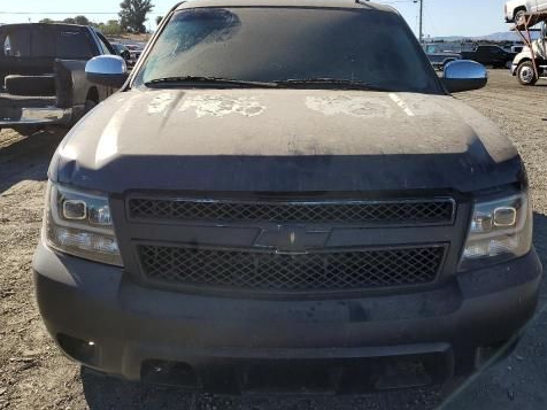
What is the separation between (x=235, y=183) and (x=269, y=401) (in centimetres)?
118

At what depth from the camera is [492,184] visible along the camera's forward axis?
208 centimetres

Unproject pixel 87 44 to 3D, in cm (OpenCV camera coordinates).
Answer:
(-329, -285, 972)

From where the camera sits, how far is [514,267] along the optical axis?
2.14m

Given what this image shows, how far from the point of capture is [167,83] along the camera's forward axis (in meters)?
3.08

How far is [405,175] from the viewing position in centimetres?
199

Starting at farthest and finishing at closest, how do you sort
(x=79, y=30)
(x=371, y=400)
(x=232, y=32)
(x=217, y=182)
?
(x=79, y=30) → (x=232, y=32) → (x=371, y=400) → (x=217, y=182)

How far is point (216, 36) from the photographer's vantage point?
11.2ft

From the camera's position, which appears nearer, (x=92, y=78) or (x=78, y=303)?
(x=78, y=303)

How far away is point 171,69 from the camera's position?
3.22 meters

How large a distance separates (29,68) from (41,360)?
8.07m

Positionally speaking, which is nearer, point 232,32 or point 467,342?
point 467,342

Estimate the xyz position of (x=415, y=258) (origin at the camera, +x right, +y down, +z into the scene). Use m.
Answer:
(0.54, 0.20, 2.03)

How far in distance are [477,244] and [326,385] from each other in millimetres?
798

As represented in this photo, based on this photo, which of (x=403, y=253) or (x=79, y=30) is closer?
(x=403, y=253)

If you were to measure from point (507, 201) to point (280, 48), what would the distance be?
1.75 m

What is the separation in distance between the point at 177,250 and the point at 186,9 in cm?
231

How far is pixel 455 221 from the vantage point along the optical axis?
202cm

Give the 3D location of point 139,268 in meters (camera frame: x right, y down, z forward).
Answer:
(-0.50, 0.23, 2.02)

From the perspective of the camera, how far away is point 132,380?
6.77ft

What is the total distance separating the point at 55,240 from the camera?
85.8 inches

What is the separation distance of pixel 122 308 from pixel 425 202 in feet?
3.85

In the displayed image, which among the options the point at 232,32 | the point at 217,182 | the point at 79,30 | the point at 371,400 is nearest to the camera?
the point at 217,182
